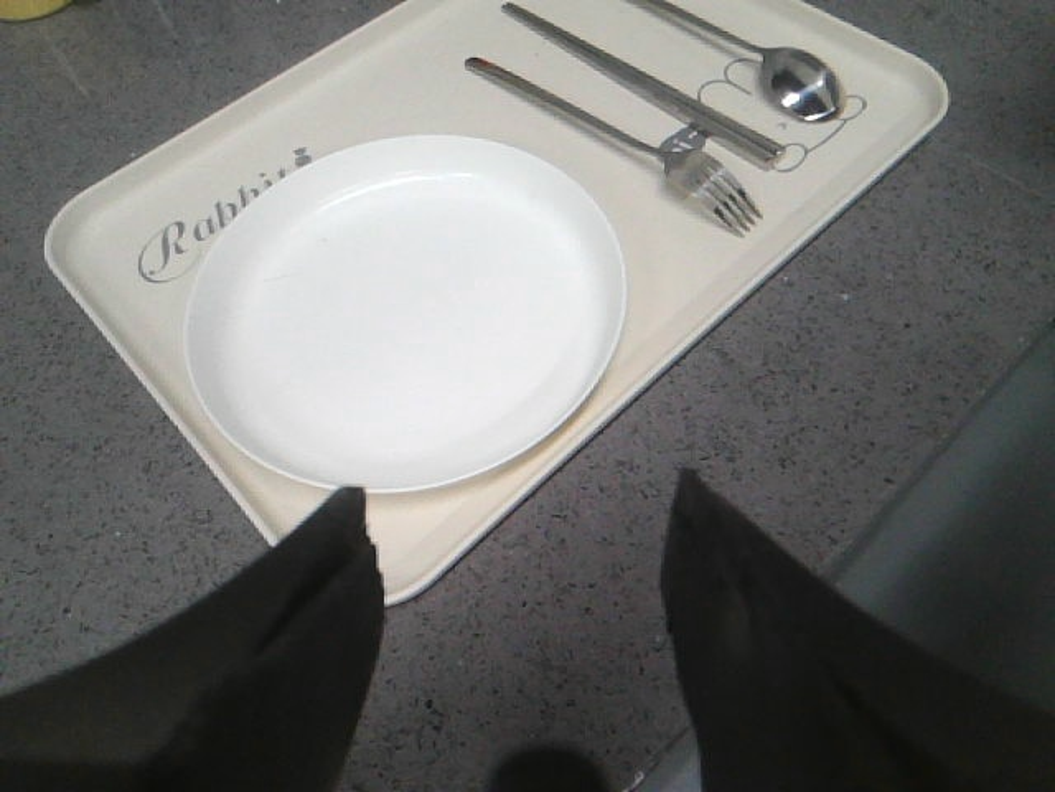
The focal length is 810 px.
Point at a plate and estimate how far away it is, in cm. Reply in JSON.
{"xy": [404, 314], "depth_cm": 35.3}
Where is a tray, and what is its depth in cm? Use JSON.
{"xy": [126, 243], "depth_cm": 39.0}
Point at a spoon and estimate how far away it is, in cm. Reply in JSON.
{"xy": [800, 83], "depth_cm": 40.8}
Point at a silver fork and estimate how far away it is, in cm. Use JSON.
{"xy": [694, 172], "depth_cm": 37.0}
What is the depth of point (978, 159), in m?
0.38
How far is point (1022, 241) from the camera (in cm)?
35.6
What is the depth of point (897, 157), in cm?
37.7
